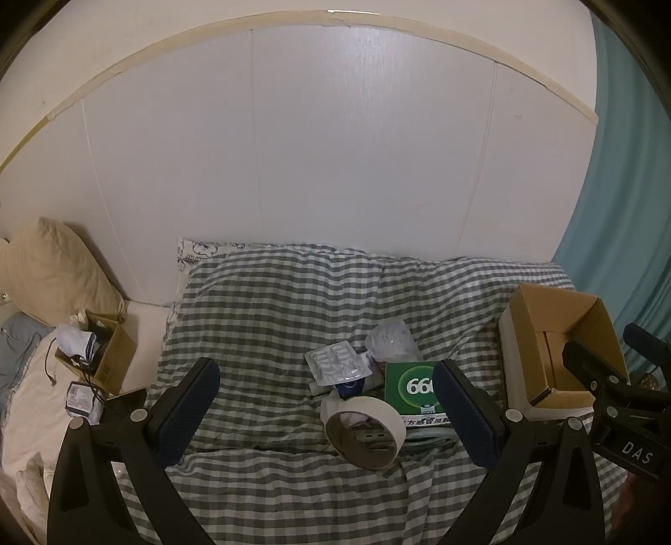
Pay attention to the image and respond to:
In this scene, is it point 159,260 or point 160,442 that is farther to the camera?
point 159,260

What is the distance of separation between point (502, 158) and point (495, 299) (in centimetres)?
27.0

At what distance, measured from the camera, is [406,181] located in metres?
0.41

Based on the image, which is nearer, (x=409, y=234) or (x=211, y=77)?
(x=211, y=77)

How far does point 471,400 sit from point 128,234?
26.20 inches

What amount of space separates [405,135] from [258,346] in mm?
403

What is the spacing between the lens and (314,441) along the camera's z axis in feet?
0.91

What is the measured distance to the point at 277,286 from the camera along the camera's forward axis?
401 mm

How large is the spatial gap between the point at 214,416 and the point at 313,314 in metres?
0.21

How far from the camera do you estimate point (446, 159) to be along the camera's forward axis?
379mm

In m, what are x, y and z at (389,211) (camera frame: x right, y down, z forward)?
(0.111, -0.134, 0.454)

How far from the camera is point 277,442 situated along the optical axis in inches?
10.81

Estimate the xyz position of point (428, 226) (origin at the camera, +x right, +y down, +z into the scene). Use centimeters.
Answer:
(19.5, -11.4, 47.0)

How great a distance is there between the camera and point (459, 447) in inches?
9.41

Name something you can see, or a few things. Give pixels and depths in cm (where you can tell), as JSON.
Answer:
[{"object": "green medicine box", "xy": [415, 390], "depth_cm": 26.7}, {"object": "blister pack", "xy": [338, 363], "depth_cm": 33.6}, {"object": "checked bedcover", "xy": [268, 319], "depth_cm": 37.3}, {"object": "crumpled clear bag", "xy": [388, 341]}, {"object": "empty cardboard box", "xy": [557, 347]}, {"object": "pillow", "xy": [54, 272]}]

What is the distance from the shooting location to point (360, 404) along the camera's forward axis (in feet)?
0.77

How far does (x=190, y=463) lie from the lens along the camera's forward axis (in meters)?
0.23

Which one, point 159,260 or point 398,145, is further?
point 159,260
